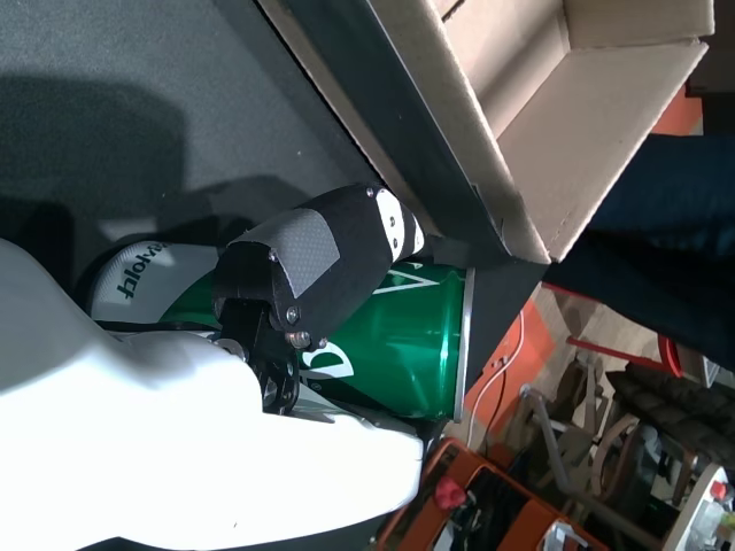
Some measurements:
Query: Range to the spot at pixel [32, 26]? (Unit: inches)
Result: 6.0 inches
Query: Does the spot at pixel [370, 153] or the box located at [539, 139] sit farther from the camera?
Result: the box located at [539, 139]
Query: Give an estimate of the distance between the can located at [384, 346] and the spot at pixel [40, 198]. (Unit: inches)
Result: 5.5 inches
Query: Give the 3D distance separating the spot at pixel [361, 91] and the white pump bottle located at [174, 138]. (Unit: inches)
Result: I don't see the white pump bottle anywhere in the frame.
